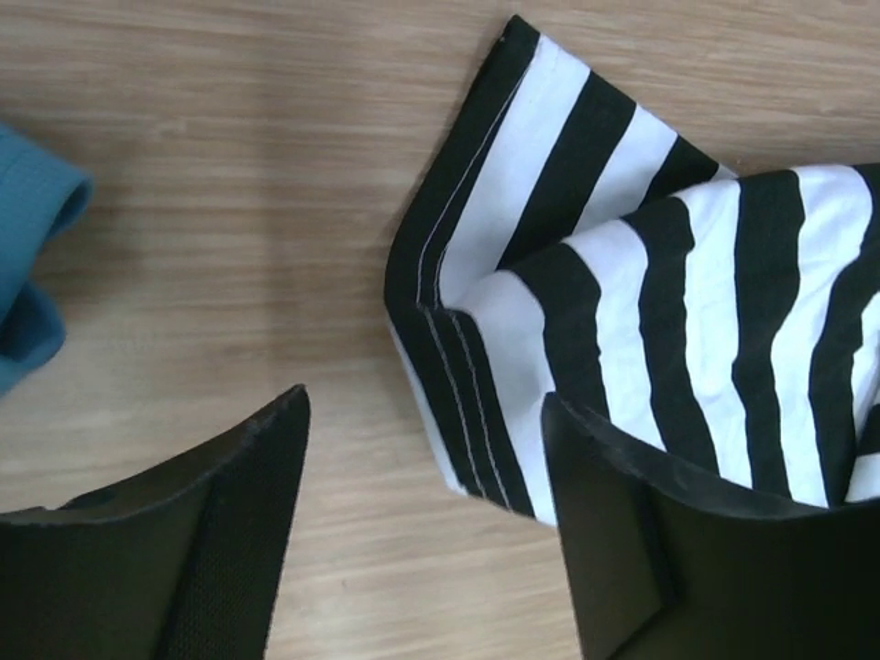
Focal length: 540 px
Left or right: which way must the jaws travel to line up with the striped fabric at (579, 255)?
right
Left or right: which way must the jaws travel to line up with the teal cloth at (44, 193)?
left
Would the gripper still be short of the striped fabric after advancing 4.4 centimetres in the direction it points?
no
